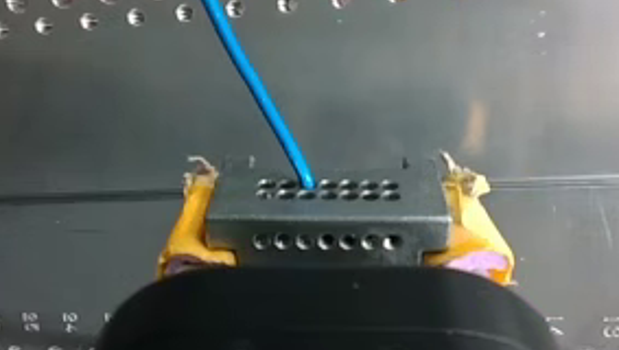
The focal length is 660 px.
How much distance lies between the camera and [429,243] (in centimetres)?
11.5

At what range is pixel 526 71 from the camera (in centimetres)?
22.5

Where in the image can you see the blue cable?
(226, 33)

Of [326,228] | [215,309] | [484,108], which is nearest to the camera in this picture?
[215,309]

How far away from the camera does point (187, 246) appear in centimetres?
11.6

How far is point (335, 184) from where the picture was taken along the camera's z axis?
0.406 ft

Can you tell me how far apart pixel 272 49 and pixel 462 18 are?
70mm

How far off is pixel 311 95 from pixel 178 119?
5.6 cm

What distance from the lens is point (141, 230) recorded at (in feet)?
0.898

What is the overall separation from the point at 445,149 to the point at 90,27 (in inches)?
5.84

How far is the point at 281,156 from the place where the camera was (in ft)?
0.825

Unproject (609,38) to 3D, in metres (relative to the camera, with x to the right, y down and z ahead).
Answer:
(0.100, -0.046, 0.217)

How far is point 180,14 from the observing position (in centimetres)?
25.6

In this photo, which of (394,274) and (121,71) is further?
(121,71)

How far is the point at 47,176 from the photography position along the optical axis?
28.3 centimetres

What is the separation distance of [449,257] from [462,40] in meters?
0.129

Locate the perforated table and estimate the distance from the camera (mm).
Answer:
(29, 108), 279 mm

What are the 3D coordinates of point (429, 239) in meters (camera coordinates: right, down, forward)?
(0.021, 0.011, 0.114)

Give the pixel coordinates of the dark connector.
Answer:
[324, 222]

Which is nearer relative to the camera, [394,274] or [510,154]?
[394,274]
